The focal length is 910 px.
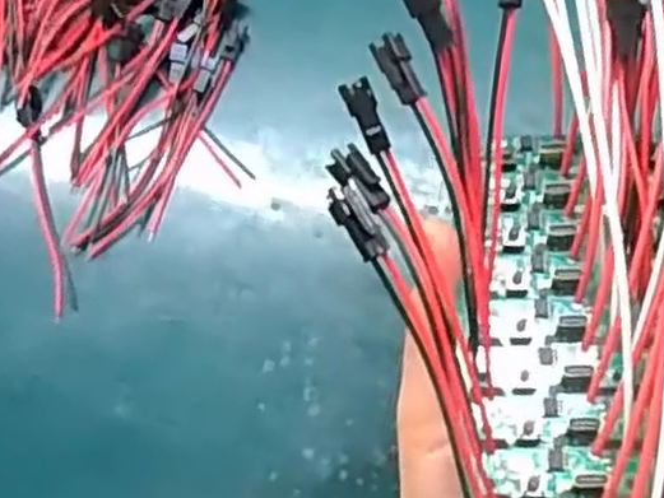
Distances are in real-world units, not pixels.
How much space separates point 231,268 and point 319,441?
76 millimetres

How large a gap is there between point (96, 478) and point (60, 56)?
0.573 ft

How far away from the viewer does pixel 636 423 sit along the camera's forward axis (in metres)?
0.230

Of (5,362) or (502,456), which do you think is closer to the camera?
(502,456)

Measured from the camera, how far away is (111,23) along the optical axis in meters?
0.391

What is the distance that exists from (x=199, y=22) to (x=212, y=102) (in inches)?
1.43

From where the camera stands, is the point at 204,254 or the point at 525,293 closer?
the point at 525,293

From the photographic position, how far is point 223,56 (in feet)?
1.288

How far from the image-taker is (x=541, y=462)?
0.771ft

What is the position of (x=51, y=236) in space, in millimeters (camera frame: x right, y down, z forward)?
(-111, -5, 368)

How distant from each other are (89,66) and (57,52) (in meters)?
0.014

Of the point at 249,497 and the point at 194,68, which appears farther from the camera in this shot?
the point at 194,68

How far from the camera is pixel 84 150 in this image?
38.2 centimetres

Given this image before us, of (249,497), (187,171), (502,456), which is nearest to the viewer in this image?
(502,456)

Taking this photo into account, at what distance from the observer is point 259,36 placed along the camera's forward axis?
0.402 meters

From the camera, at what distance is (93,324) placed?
1.177 ft

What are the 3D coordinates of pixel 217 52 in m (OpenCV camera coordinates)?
(-0.049, -0.085, 0.392)

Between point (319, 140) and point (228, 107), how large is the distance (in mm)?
41

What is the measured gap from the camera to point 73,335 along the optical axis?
1.166 feet

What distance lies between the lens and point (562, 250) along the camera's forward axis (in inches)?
10.34

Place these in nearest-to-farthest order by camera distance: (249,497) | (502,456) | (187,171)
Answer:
(502,456)
(249,497)
(187,171)

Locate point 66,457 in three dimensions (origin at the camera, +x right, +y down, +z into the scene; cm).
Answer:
(-9.6, 7.6, 34.3)

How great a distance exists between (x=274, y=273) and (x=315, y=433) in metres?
0.064
